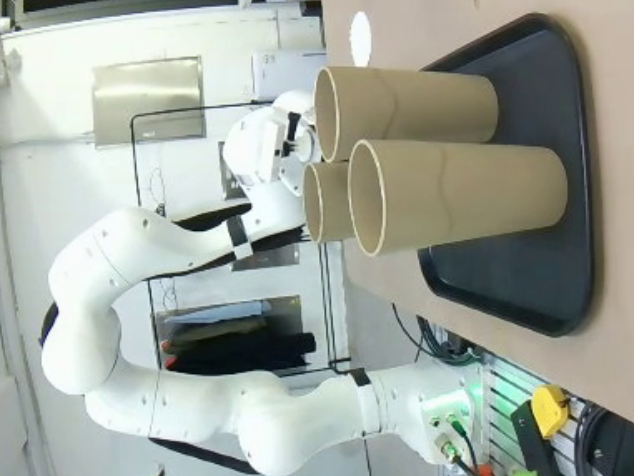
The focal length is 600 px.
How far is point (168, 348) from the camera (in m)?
4.031
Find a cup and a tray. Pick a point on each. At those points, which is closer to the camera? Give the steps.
Cup: at (360, 104), depth ≈ 47.5 cm
Tray: at (526, 278), depth ≈ 52.6 cm
Compare the depths: 47.5 < 52.6
Closer: cup
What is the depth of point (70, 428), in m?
4.186
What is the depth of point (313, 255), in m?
4.198
